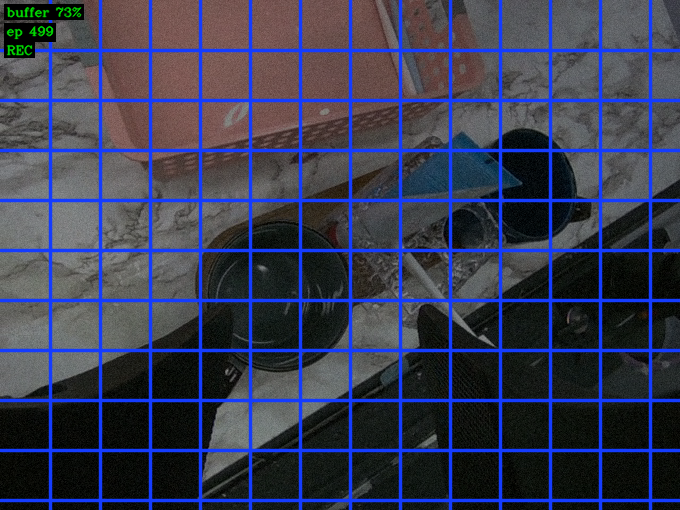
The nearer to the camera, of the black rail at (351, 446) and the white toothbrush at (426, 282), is the white toothbrush.
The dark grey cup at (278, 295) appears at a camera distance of three hundred twenty-nine millimetres.
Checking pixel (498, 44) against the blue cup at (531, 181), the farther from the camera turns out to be pixel (498, 44).
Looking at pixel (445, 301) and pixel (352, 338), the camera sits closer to pixel (445, 301).
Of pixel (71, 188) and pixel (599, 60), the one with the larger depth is pixel (599, 60).
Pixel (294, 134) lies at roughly three hundred twenty-eight millimetres from the camera.
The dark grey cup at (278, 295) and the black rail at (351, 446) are one hundred fifty-six millimetres apart.
